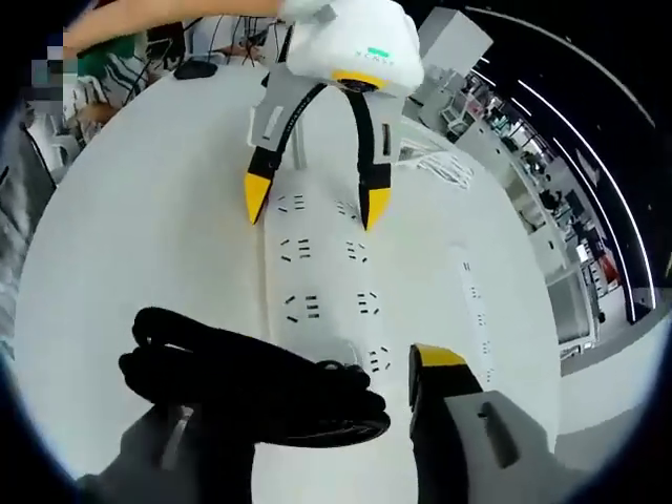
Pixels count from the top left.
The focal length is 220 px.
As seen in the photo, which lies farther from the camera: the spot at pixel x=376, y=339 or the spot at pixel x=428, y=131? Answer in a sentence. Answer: Of the spot at pixel x=376, y=339 and the spot at pixel x=428, y=131, the one with the larger depth is the spot at pixel x=428, y=131.
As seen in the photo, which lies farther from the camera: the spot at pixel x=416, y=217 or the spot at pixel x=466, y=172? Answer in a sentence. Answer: Of the spot at pixel x=416, y=217 and the spot at pixel x=466, y=172, the one with the larger depth is the spot at pixel x=466, y=172.
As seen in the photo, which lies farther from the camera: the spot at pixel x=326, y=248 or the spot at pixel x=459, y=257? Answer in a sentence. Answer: Of the spot at pixel x=326, y=248 and the spot at pixel x=459, y=257, the one with the larger depth is the spot at pixel x=459, y=257.
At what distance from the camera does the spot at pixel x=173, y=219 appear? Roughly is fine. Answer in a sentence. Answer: The distance from the camera to the spot at pixel x=173, y=219 comes out to 163 mm.
